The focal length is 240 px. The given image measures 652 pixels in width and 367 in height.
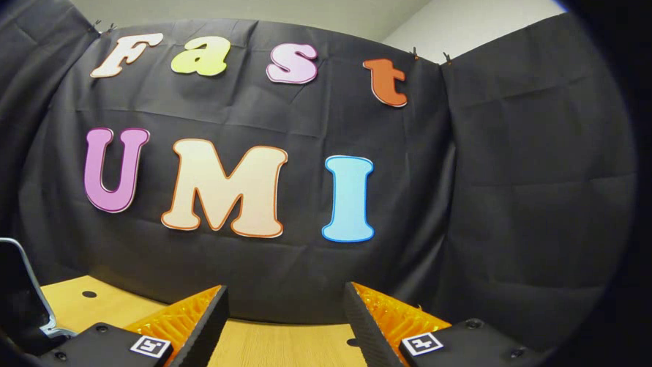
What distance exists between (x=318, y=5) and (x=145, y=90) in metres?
1.99

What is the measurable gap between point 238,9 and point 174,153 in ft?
7.13

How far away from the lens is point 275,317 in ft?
2.00

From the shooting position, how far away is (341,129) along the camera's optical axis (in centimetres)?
79.4

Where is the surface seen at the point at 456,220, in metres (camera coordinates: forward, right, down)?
(0.850, 0.545, 0.167)

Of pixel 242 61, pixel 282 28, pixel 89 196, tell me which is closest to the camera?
pixel 89 196

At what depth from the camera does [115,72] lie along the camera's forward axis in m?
0.54

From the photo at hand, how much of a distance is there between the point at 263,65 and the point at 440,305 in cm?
128.4

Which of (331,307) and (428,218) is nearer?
(331,307)

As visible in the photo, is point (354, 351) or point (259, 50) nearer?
point (354, 351)

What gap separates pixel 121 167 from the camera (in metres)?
0.50

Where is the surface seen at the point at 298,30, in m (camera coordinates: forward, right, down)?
(0.839, -0.091, -0.777)

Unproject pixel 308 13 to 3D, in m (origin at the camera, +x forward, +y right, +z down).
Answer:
(1.767, -0.082, -1.925)

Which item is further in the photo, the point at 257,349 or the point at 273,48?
the point at 273,48

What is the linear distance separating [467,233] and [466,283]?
220mm

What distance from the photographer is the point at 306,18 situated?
1850mm

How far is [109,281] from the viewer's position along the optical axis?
45.2 cm

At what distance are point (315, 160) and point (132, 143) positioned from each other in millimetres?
583

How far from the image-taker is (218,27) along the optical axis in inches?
28.80

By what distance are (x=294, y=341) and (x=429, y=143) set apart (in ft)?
3.02

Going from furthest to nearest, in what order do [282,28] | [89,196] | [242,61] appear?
[282,28] > [242,61] > [89,196]

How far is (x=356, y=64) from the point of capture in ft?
2.84

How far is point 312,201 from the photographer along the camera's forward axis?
2.323 ft
